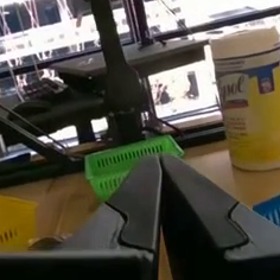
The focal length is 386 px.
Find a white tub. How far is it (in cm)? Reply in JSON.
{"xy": [253, 99], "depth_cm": 55.9}
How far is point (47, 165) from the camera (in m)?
0.782
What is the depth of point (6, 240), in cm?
48.4
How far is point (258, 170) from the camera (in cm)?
58.9
